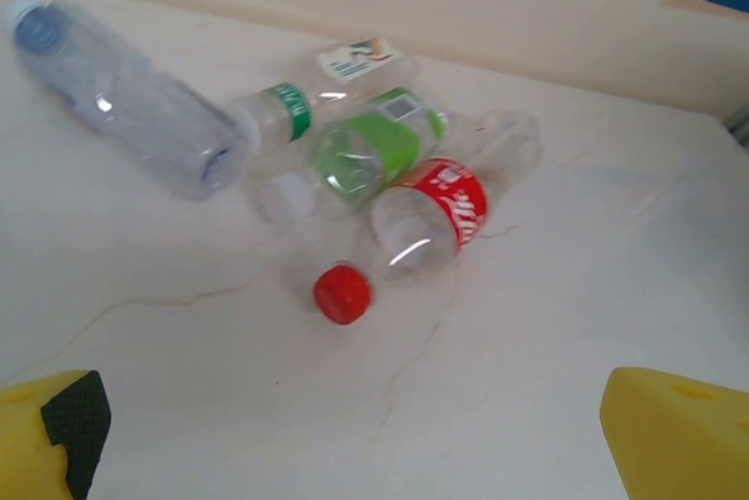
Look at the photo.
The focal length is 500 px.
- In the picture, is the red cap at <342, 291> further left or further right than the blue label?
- Right
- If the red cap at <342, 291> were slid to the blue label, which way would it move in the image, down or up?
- Up
